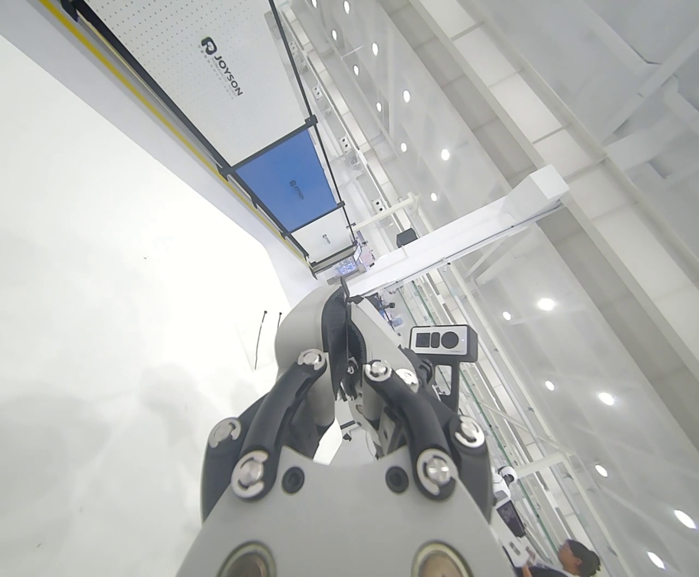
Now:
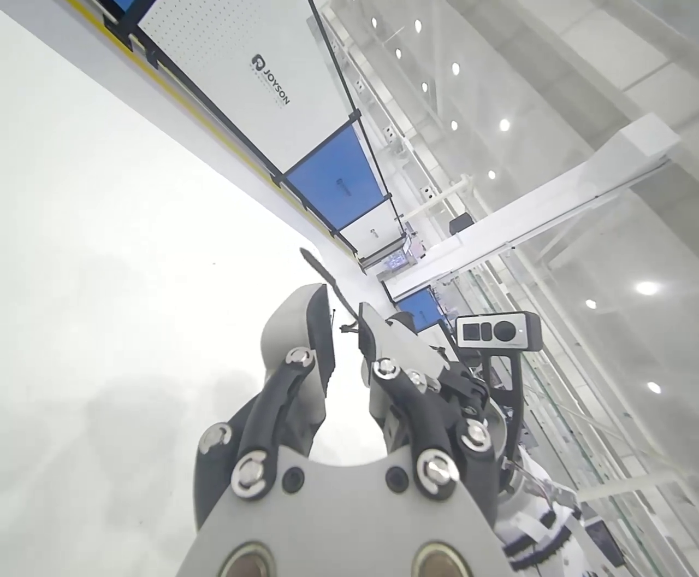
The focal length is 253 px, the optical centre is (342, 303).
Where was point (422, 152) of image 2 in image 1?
[375, 166]
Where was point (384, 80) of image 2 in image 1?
[342, 92]
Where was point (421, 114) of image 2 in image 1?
[375, 131]
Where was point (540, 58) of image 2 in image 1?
[479, 98]
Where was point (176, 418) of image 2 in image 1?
[100, 417]
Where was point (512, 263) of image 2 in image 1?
[447, 277]
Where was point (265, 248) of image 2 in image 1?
[208, 244]
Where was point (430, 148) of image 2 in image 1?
[382, 164]
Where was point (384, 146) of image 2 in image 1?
[339, 155]
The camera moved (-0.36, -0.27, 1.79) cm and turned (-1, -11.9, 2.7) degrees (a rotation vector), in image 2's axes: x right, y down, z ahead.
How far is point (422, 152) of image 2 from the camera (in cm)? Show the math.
In image 1: (375, 166)
Lens distortion: small
Without the rotation = (375, 166) rotated by (1, 11.9, -2.7) degrees = (424, 151)
Shift in x = 424 - 422 = 2 px, too small to triangulate
Depth by eye ≈ 479.0 cm
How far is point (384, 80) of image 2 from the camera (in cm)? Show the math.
In image 1: (342, 92)
Lens distortion: too large to triangulate
Depth by eye ≈ 486.9 cm
